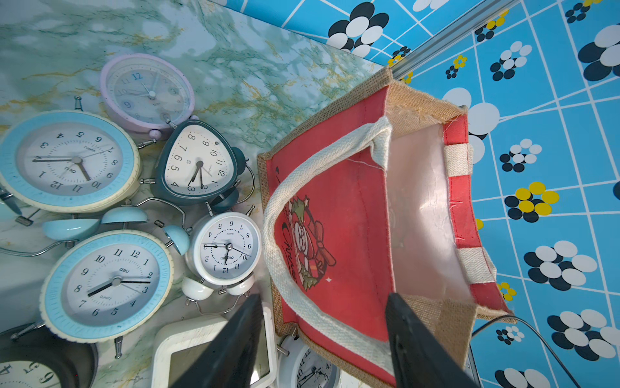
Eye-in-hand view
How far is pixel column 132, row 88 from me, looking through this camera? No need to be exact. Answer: 0.24 m.
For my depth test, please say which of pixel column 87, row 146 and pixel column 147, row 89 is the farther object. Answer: Pixel column 147, row 89.
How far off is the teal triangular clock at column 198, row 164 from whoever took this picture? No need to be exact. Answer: 0.24 m.
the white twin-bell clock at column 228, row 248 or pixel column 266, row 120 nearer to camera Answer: The white twin-bell clock at column 228, row 248.
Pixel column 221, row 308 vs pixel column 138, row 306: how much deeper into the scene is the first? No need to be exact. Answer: 0.08 m.
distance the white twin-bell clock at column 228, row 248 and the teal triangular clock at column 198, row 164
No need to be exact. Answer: 0.10 m.
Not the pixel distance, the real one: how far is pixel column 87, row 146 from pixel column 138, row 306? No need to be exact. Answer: 0.14 m.
